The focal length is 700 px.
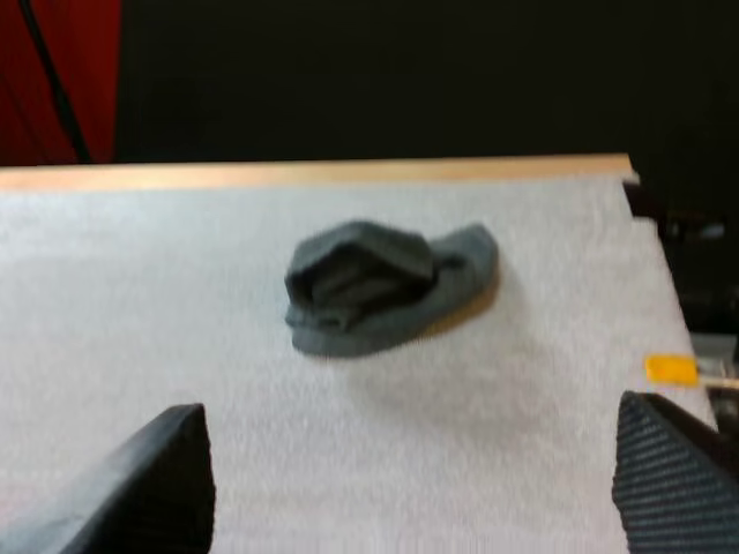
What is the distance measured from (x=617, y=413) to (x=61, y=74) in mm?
1170

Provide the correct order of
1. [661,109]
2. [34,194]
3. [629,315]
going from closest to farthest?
[629,315], [34,194], [661,109]

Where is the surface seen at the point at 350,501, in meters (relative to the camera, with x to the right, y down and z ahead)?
(-0.018, 0.139, 0.458)

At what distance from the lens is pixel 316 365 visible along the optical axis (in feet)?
1.846

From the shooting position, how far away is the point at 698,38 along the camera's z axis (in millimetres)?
1177

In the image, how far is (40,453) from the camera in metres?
0.516

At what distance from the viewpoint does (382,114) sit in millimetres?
1259

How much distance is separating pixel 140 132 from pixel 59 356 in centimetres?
90.8

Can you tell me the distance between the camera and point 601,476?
18.00 inches

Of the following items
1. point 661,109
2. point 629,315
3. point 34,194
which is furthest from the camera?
point 661,109

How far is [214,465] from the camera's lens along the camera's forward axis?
49.1 cm

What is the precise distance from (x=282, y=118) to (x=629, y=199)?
0.762 m

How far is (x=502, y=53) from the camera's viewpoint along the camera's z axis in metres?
1.203

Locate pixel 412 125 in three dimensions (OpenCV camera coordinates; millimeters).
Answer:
(62, -290, 1256)

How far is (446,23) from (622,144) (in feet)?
1.224

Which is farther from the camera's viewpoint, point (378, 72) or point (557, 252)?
point (378, 72)

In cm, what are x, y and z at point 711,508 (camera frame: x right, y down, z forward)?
(4.0, 2.7, 8.6)

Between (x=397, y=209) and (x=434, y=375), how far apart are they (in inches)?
9.83

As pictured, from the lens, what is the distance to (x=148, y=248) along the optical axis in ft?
2.372

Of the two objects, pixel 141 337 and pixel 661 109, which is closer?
pixel 141 337

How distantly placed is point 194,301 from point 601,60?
0.874 meters

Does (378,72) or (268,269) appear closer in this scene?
(268,269)

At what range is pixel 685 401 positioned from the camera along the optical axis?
0.502 metres
